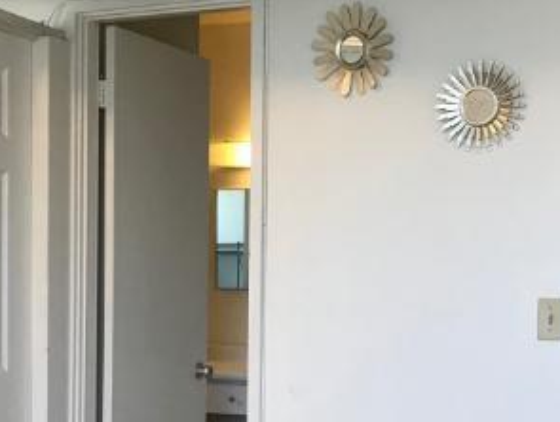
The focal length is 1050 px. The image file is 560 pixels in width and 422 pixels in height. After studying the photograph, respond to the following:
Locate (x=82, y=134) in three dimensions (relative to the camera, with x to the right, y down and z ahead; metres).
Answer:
(-0.62, -0.24, 3.41)

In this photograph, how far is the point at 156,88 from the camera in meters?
3.69

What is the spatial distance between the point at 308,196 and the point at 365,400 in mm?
613

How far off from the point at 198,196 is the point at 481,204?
1.37m

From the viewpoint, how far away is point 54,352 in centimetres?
330

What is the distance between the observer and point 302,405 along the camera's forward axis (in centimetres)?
305

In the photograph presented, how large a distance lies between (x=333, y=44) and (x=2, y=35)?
98 centimetres

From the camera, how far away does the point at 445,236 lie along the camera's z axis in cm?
289

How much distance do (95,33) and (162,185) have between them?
56 centimetres

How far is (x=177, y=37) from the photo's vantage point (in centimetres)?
407

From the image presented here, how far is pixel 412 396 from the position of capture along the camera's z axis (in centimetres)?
291

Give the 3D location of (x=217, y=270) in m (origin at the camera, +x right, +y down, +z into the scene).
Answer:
(-0.35, 0.34, 5.96)

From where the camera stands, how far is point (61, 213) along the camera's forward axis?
3.35 m

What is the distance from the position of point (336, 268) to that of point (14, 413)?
1.08m

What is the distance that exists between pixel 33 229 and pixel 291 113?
876 millimetres

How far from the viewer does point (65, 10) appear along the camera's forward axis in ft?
11.4

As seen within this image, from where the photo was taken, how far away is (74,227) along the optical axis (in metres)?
3.37

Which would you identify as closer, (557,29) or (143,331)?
(557,29)

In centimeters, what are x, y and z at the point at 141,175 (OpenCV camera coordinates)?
(-46, -11, 360)

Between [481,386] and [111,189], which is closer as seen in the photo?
[481,386]

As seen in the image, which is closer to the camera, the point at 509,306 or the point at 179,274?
the point at 509,306
